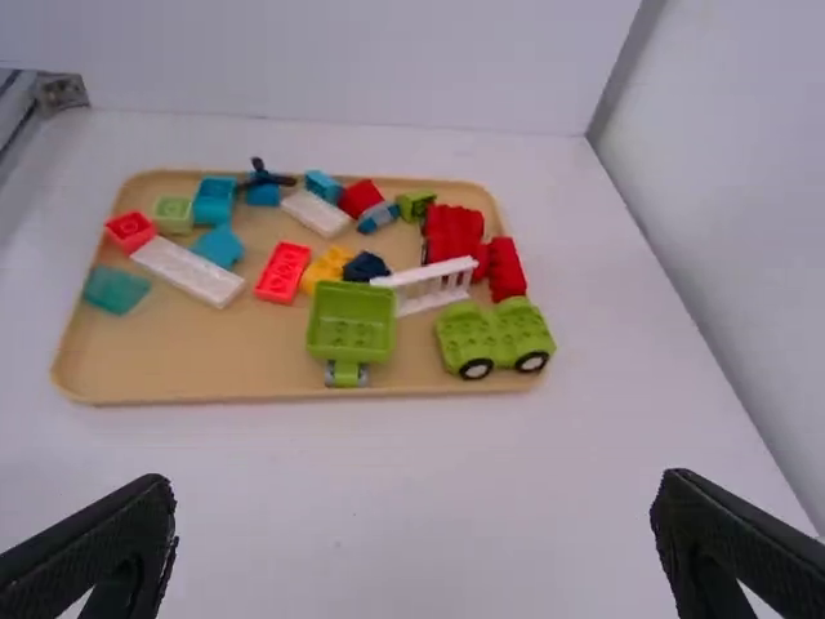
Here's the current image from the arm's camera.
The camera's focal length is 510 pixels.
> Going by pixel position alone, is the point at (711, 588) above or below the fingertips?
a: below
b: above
a
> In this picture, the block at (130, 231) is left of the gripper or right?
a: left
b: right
a
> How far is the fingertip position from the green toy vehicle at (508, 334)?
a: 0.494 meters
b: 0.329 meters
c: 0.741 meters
b
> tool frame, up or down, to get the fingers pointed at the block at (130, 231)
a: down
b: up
a
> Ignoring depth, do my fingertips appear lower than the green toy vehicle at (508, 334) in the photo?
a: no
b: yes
b
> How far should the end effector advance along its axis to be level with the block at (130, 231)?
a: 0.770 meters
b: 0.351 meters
b
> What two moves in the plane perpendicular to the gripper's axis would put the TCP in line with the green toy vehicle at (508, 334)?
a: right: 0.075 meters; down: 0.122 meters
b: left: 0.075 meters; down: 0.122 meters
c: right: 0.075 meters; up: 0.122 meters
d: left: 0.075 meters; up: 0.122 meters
a
